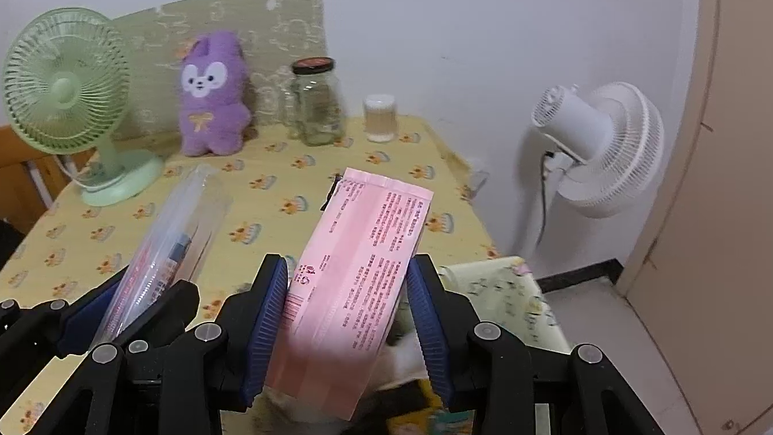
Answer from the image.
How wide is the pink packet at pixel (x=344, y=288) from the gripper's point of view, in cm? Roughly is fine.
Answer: 4 centimetres
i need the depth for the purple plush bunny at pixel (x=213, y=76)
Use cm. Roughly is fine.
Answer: 56 centimetres
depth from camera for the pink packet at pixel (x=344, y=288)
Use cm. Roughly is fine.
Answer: 12 centimetres
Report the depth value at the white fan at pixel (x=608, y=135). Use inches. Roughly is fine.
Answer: 21 inches
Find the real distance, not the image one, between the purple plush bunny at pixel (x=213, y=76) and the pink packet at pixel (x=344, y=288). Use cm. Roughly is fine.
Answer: 54 centimetres
